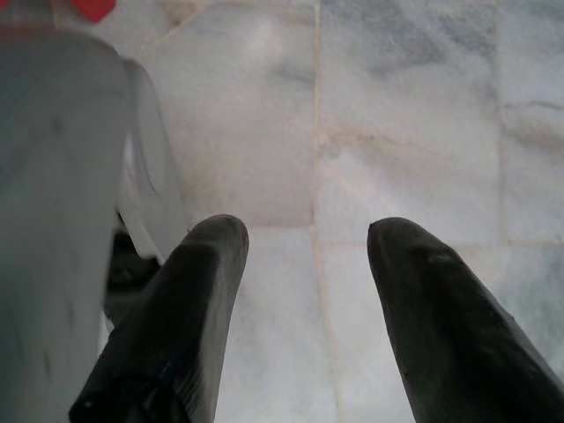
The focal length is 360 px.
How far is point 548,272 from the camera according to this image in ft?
1.847

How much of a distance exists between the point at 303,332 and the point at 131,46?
0.475 m

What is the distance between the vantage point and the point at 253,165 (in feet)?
1.704

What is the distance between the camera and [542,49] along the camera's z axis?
22.84 inches

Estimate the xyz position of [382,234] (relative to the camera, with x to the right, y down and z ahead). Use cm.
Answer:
(2.5, 0.7, 9.0)

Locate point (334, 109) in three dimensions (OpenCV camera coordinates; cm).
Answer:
(7.6, -14.6, 53.8)

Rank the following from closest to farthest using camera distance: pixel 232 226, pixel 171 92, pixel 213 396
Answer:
pixel 213 396, pixel 232 226, pixel 171 92

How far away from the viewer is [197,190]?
0.505 metres

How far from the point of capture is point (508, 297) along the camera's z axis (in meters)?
0.556

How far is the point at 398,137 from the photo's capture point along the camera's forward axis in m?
0.551

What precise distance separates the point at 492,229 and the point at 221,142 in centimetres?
44.0

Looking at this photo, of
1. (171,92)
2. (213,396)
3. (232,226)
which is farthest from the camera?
(171,92)

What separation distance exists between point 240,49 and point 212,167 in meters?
0.178

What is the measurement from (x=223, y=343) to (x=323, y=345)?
0.486m

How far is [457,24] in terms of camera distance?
56.4 cm

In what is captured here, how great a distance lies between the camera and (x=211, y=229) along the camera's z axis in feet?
0.274

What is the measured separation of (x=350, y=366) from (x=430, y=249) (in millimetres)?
511

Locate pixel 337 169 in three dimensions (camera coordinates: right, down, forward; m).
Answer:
(0.081, -0.055, 0.537)

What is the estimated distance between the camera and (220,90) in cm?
51.4

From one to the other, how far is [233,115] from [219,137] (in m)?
0.039

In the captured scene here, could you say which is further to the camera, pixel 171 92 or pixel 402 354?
pixel 171 92

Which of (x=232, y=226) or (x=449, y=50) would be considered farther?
(x=449, y=50)
